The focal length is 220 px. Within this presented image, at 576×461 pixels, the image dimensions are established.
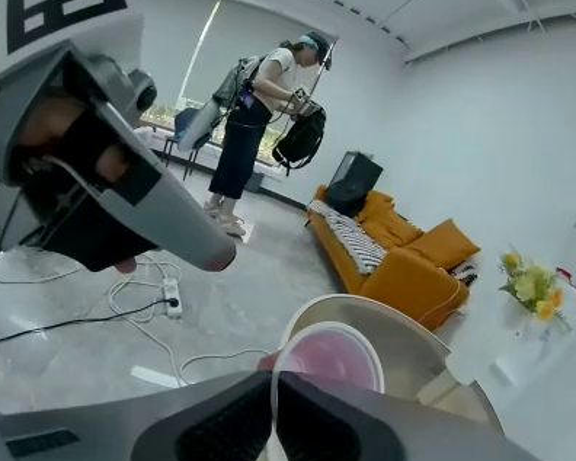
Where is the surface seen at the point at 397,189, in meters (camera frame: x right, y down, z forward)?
(1.125, -0.437, 2.169)

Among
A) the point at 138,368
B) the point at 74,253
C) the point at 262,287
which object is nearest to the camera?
the point at 74,253

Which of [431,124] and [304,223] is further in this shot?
[304,223]

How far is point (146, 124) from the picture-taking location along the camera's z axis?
8.929 feet

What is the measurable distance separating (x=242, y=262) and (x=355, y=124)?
2.713 meters

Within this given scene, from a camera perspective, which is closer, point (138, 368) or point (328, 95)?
point (138, 368)

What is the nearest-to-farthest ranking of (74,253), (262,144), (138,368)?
(74,253), (138,368), (262,144)

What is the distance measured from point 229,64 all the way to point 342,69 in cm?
156.9

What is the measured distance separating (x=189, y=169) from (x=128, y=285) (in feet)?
7.949

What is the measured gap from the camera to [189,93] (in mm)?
2856

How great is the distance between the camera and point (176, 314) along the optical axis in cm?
74.8

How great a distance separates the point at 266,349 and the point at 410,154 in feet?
7.534

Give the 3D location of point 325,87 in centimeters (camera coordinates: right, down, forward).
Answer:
(52.6, -201.1, 288.6)

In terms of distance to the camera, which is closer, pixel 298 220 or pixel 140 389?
pixel 140 389

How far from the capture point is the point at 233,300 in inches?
39.02

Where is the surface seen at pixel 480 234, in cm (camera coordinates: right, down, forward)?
(121.5, -1.0, 115.7)

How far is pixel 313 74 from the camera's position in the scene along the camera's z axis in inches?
112.73

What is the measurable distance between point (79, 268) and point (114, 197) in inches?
41.09

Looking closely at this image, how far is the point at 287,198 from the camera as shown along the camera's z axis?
334.3 centimetres

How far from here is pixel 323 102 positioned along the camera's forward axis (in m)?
2.951

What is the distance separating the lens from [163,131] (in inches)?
110.89

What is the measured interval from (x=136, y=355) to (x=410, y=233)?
1787 mm

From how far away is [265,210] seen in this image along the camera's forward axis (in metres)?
2.590
